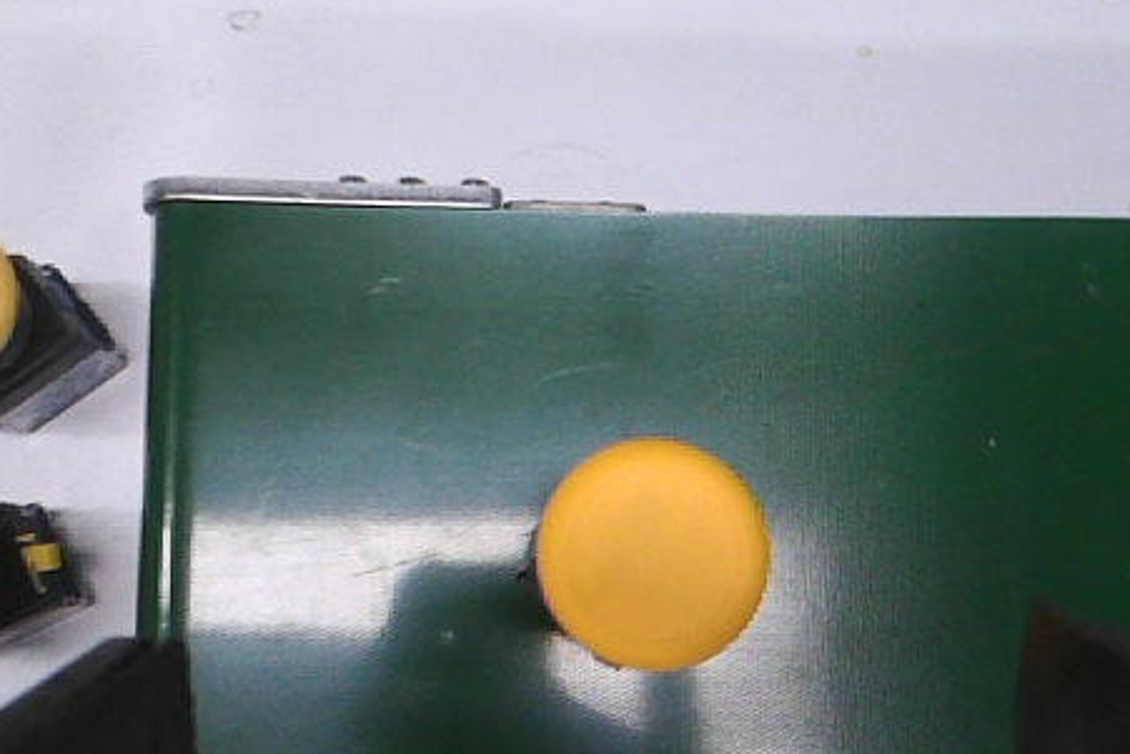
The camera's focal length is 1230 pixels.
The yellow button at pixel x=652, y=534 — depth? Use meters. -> Maybe 0.185 m.
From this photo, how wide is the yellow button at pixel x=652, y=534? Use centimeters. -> It's about 3.5 cm across.
